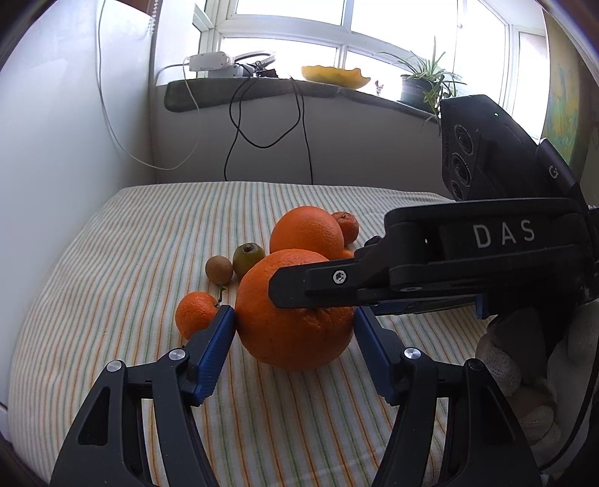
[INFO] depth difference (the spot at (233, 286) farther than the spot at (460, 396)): 14.7 centimetres
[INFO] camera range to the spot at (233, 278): 20.6 centimetres
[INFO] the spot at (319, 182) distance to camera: 61.1 centimetres
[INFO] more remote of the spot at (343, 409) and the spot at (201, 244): The spot at (201, 244)
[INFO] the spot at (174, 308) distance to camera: 16.7 centimetres
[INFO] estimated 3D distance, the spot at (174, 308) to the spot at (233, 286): 5.7 centimetres
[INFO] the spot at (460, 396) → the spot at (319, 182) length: 60.6 centimetres
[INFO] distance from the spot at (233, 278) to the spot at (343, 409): 14.5 centimetres
